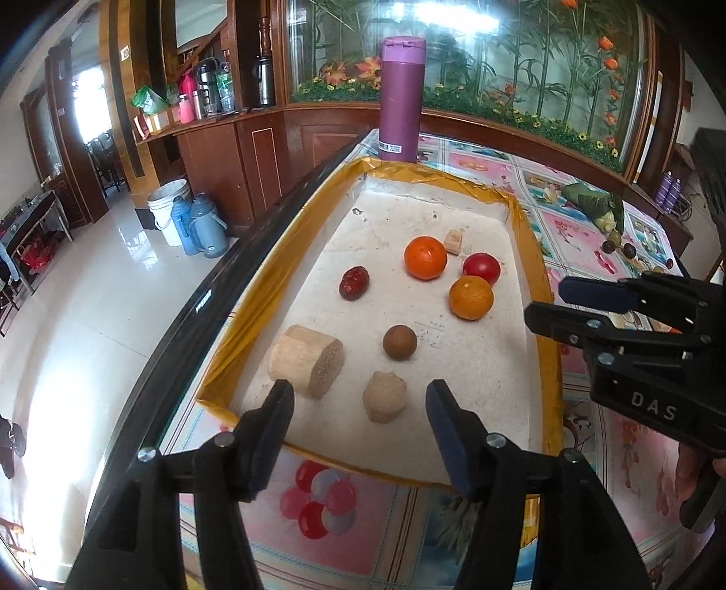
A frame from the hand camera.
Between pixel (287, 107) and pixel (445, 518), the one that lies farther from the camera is pixel (287, 107).
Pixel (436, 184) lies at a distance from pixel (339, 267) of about 0.16 meters.
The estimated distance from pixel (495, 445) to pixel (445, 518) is 0.08 meters.
